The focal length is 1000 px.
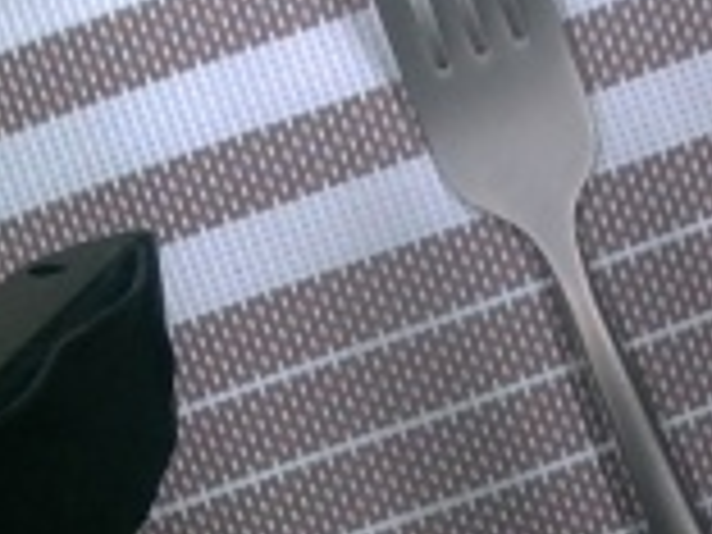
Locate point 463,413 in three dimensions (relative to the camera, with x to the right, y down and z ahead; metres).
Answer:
(0.016, 0.022, 0.148)

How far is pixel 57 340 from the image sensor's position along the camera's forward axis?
0.259ft

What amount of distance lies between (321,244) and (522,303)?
1.21 inches

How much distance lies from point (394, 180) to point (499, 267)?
0.020m

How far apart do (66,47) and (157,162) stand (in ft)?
0.069

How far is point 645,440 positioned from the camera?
0.143m

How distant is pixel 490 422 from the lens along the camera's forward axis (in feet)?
0.485

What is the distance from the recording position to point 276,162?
14.7 cm

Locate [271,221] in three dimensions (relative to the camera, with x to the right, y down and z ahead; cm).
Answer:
(-1.2, -0.7, 14.8)

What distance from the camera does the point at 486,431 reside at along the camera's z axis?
0.148m

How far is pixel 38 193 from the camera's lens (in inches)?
5.97

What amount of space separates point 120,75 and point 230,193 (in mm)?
23

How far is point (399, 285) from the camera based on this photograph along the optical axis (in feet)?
0.482

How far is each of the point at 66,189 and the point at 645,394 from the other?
90mm

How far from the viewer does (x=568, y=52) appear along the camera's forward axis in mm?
138

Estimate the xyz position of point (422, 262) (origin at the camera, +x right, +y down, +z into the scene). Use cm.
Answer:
(1.0, -0.1, 14.6)

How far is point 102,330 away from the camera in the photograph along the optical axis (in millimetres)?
83

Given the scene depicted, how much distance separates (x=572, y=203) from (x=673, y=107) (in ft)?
0.067
